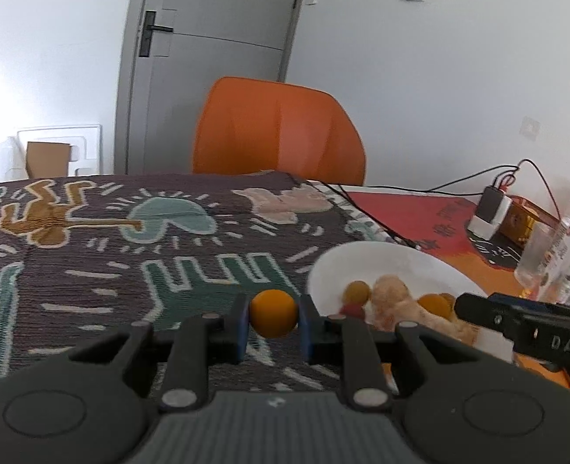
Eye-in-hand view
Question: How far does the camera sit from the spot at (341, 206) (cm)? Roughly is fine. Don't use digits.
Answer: fifty-one centimetres

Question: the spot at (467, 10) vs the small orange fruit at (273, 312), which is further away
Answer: the spot at (467, 10)

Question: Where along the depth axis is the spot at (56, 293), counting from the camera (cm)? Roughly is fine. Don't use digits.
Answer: twenty-three centimetres

